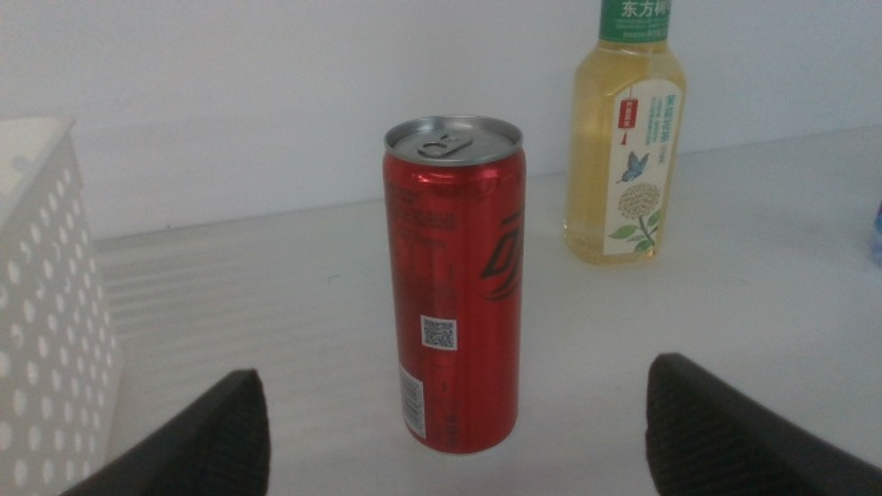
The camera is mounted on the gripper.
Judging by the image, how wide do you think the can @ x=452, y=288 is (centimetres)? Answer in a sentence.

Width-wise, the can @ x=452, y=288 comes in at 5.2 centimetres.

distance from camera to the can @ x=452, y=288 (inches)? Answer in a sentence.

The camera sees the can @ x=452, y=288 at a depth of 9.1 inches.

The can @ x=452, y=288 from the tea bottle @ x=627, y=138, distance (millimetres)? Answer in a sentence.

The Euclidean distance from the can @ x=452, y=288 to the tea bottle @ x=627, y=138 measures 208 millimetres.

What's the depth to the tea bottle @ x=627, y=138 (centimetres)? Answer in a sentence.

The tea bottle @ x=627, y=138 sits 38.7 centimetres from the camera.

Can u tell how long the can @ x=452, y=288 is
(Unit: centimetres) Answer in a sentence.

The actual length of the can @ x=452, y=288 is close to 14.9 centimetres.

